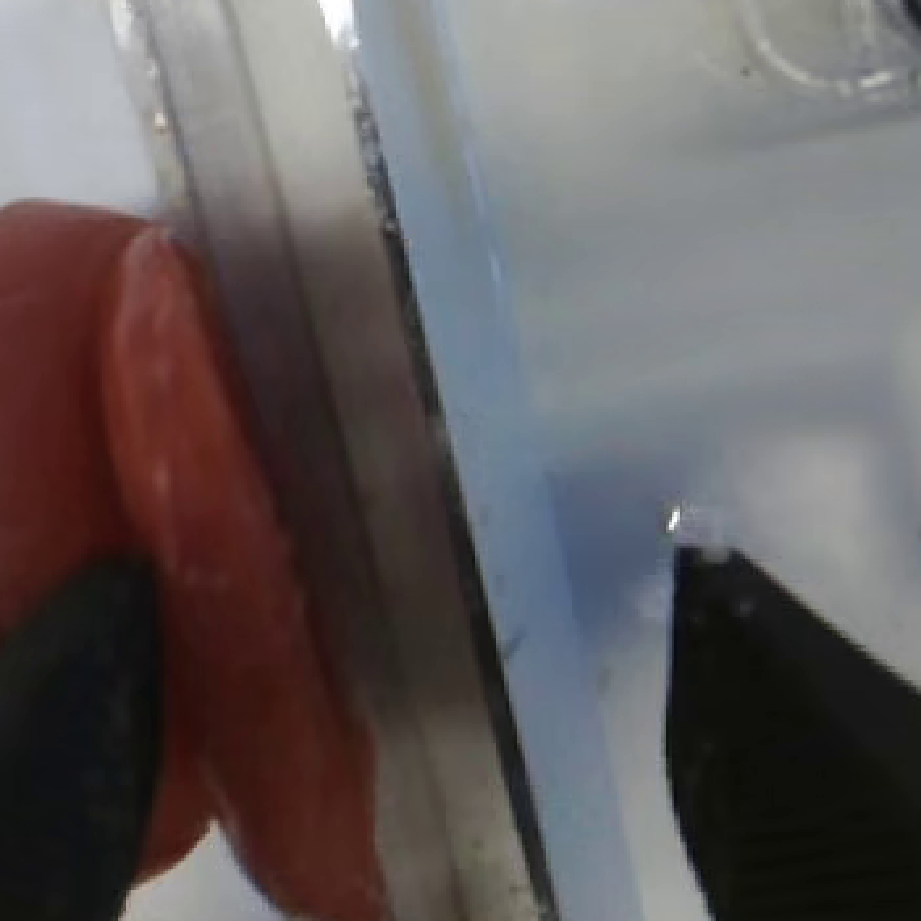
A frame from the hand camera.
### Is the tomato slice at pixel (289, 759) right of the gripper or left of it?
left

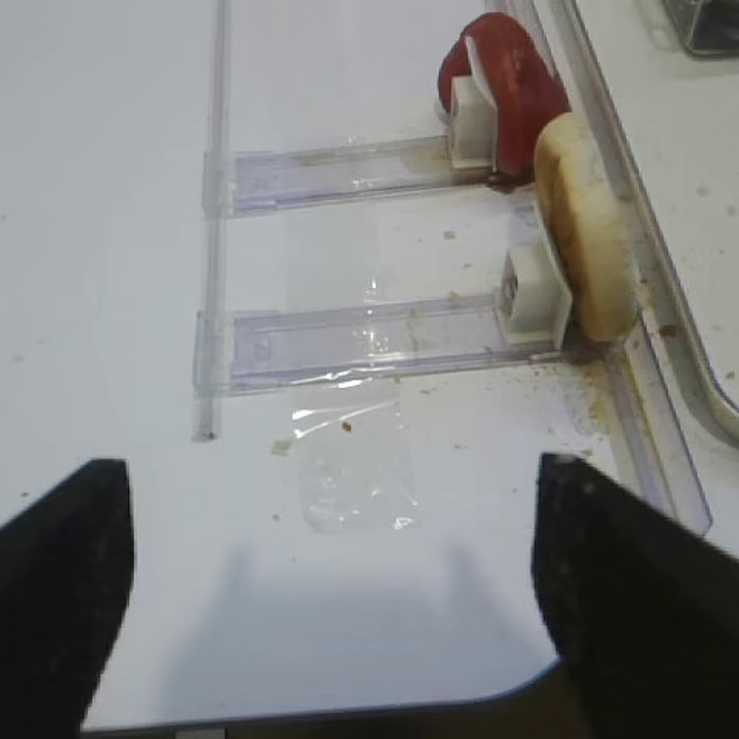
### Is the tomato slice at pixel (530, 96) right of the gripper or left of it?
right

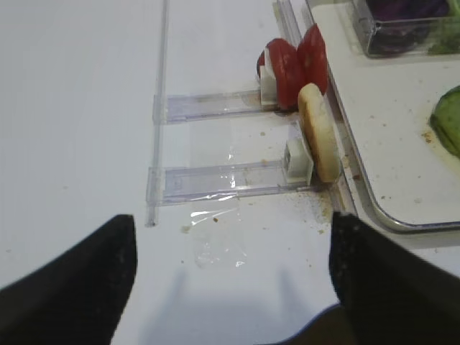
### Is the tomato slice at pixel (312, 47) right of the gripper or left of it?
right

